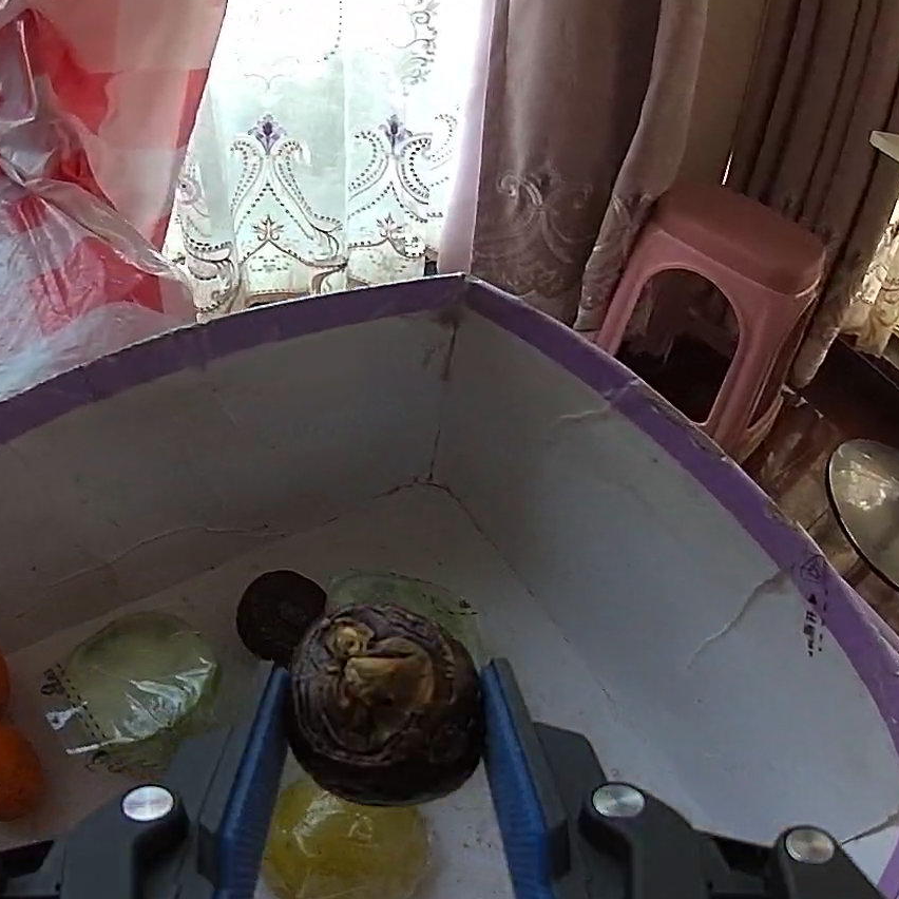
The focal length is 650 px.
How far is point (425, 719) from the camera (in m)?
0.107
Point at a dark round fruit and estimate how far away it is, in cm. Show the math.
Location: (281, 606)
Edges: (250, 651), (301, 575)
Size in the image = √((301 - 250)² + (651 - 575)²) = 92 px
Real size ≈ 3.6 cm
Depth = focal length × real size / size in the image = 650 × 3.6 / 92 = 25.4 cm
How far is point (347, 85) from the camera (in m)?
0.839
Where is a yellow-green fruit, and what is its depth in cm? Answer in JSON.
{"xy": [345, 862], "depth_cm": 18.6}
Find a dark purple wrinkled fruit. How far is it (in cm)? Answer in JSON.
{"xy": [386, 695], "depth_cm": 10.8}
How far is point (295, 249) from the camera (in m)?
1.050
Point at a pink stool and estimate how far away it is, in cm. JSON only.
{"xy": [761, 257], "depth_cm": 77.8}
